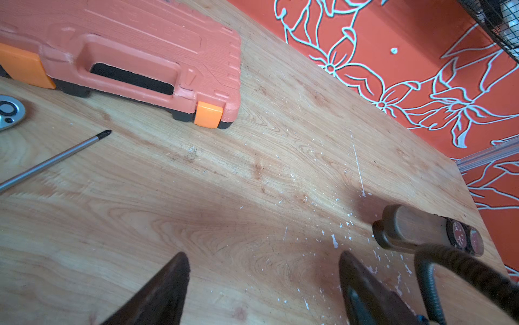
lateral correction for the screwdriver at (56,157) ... 8.2 inches to the left
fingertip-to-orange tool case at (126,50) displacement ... 6.2 inches to the left, 3.8 inches up, 7.0 inches forward
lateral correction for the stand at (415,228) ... 8.9 inches to the right
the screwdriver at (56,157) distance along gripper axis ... 4.0 inches
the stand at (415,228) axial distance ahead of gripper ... 5.2 inches
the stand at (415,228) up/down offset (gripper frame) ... 4.8 inches down
